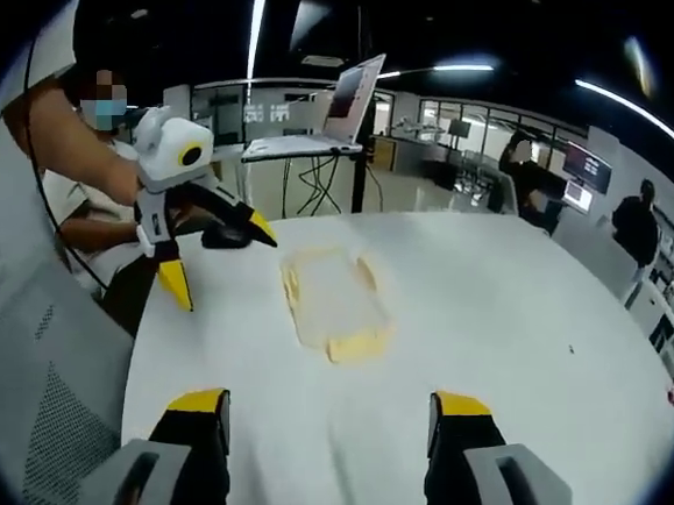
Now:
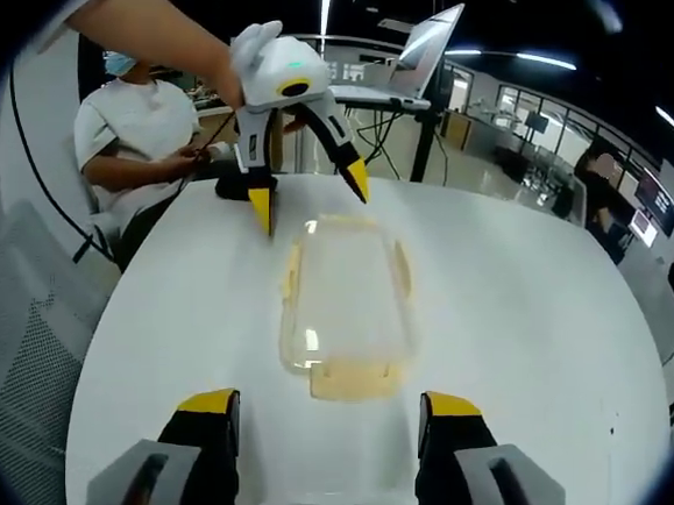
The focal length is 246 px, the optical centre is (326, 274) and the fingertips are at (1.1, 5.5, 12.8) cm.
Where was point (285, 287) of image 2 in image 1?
[291, 299]
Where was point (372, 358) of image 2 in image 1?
[363, 334]
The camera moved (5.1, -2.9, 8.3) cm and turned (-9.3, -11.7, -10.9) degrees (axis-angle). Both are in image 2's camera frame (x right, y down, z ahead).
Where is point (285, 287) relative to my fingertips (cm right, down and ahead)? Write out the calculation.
In image 1: (291, 299)
Lens distortion: small
Corrected for the turn = (291, 299) rotated by (9.3, 11.7, 10.9) degrees = (341, 257)
Disparity in x = 341 - 285 = 56 px
Pixels from centre = 341 - 326 = 15 px
Depth = (focal length * move right - pixels from centre * move ahead) / disparity = (246 * 5.1 - 15 * 8.3) / 56 = (1254.6 - 124.5) / 56 = 1130.1 / 56 = 20.2 cm
Right of the camera = (x - centre x) * depth / focal length = (285 - 326) * 20.2 / 246 = -3.4 cm
Down from the camera = (y - centre y) * depth / focal length = (287 - 274) * 20.2 / 246 = 1.1 cm
From the fingertips = (right, down, depth) - fingertips = (-3.4, 1.1, 20.2) - (1.1, 5.5, 12.8) = (-4.5, -4.4, 7.4) cm
Between the fingers? no
